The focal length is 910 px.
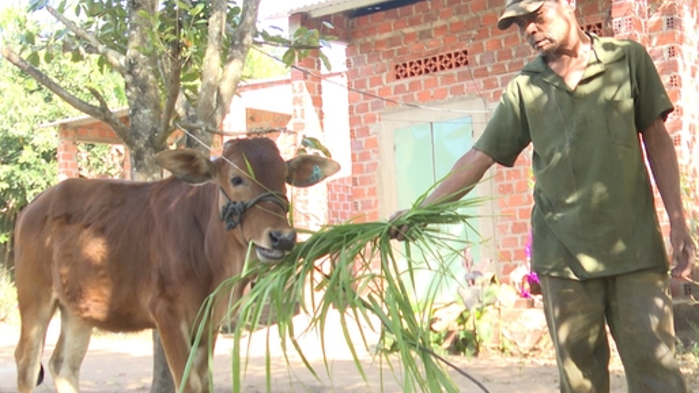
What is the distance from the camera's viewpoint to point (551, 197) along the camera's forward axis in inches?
135

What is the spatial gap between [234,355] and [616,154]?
1548mm

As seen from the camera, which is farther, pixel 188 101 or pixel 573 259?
pixel 188 101

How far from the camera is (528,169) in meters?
9.45

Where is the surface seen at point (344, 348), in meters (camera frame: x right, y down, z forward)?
(-0.05, 1.67, 9.91)

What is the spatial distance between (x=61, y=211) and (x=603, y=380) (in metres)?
3.26

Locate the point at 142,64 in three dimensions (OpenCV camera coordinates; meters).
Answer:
(-1.35, -0.86, 5.97)

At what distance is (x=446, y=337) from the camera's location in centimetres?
901

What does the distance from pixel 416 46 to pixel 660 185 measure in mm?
7528

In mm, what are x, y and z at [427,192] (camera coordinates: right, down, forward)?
(276, -14, 3209)

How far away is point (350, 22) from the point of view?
1120 centimetres

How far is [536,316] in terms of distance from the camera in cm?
857

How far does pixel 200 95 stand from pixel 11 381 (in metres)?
4.34

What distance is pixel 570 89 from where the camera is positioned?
11.1 ft

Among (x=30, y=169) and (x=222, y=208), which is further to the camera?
(x=30, y=169)

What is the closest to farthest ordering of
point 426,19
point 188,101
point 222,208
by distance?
point 222,208
point 188,101
point 426,19

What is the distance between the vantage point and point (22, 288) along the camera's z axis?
5.28 meters

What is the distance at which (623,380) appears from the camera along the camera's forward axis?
708cm

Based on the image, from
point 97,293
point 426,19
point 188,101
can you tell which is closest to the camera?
point 97,293

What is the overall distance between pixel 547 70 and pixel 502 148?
35 centimetres

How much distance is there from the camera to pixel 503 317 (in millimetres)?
8775

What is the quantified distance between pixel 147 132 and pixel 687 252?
377 centimetres

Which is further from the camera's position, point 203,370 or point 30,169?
point 30,169
